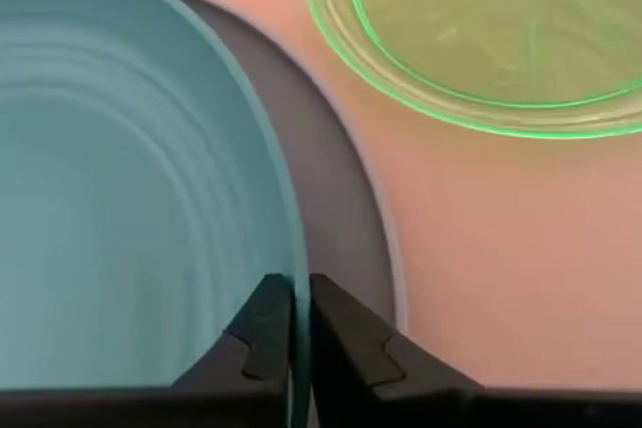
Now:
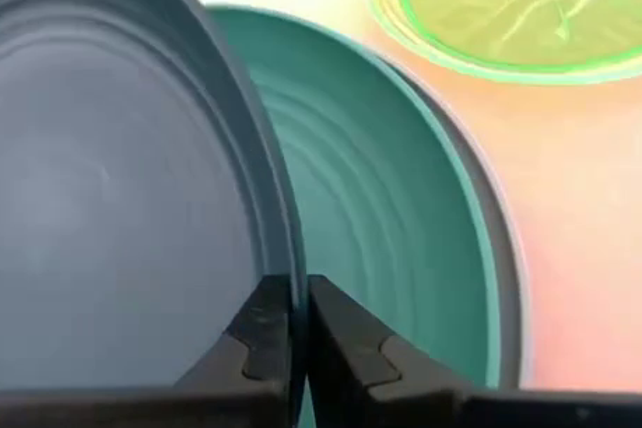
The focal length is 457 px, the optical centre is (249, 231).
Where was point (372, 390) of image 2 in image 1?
on the gripper
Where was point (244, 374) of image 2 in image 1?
on the gripper
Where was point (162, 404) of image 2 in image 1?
on the gripper
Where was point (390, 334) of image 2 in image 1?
on the gripper
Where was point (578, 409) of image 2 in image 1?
on the gripper
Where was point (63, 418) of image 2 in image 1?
on the gripper
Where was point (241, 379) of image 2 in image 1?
on the gripper
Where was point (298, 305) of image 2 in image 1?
on the gripper
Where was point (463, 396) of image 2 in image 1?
on the gripper
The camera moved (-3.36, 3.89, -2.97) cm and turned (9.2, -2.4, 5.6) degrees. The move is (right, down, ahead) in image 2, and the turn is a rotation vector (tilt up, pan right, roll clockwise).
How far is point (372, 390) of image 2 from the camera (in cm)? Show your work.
Same point in image 1: it moves with the camera, so can't triangulate
Estimated depth ≈ 6.0 cm
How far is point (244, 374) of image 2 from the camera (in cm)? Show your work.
Same point in image 1: it moves with the camera, so can't triangulate
Estimated depth ≈ 6.2 cm
